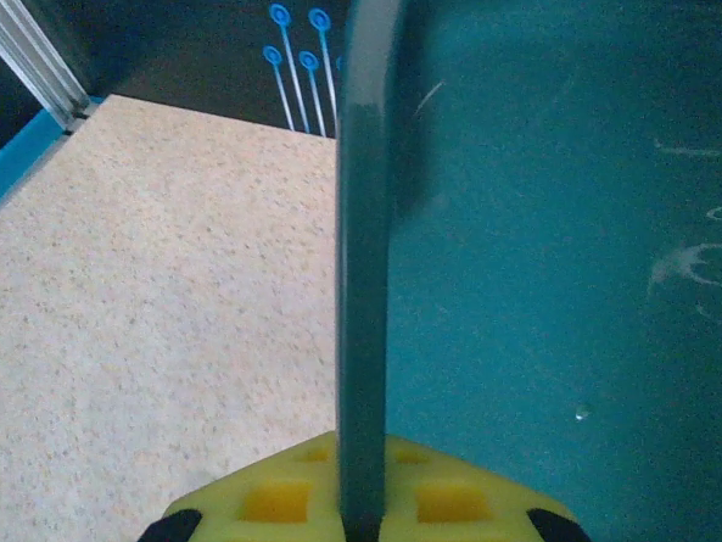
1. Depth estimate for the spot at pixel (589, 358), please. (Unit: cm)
Approximately 14.4 cm.
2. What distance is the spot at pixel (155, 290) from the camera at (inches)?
Approximately 16.3 in.
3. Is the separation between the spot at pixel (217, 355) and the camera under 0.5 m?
Yes.
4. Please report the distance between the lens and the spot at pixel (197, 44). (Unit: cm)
Approximately 45.9 cm.
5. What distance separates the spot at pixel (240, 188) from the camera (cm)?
Approximately 46.6 cm.
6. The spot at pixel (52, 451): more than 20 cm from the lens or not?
Yes.
